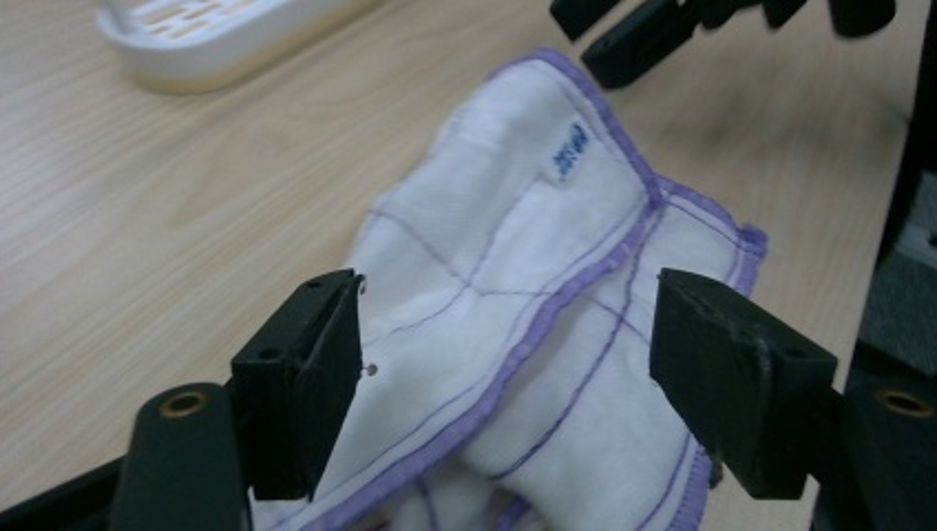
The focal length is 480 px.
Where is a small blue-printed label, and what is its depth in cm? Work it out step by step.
Position in the image: (573, 144)
Edge pixels: (555, 178), (585, 126)
Size in pixels = √((585 - 555)² + (178 - 126)²) = 60 px
Physical size ≈ 2.4 cm
Distance from the camera = focal length × physical size / size in pixels = 480 × 2.4 / 60 = 19.2 cm
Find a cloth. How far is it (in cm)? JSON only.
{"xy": [516, 430], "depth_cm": 13.3}
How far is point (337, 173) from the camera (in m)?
0.210
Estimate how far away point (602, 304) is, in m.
0.163
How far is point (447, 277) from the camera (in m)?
0.161
